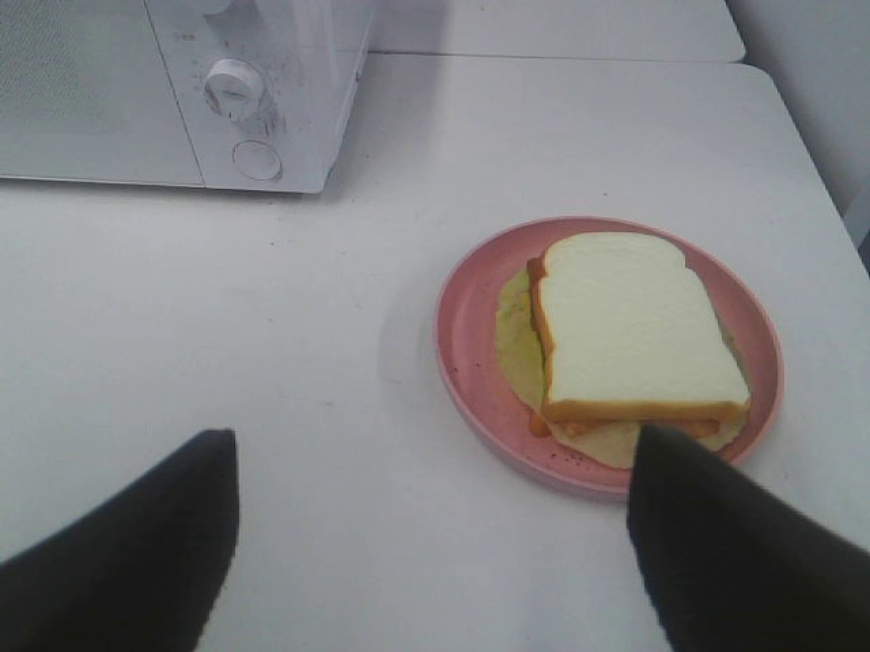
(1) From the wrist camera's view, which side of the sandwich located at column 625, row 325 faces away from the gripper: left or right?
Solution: right
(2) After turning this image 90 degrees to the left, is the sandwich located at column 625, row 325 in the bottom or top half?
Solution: top
